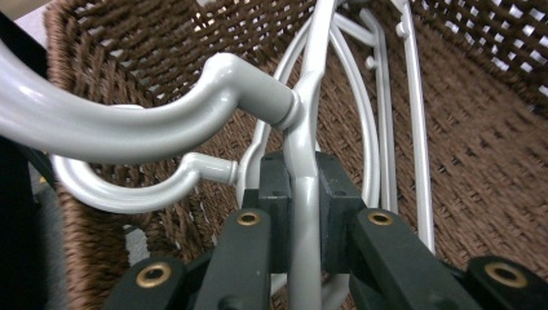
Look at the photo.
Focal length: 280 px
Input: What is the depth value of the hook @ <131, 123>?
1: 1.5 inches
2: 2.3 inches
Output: 2
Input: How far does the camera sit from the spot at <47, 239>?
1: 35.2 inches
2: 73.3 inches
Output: 1
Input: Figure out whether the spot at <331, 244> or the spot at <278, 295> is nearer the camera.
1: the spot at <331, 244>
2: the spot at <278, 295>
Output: 1
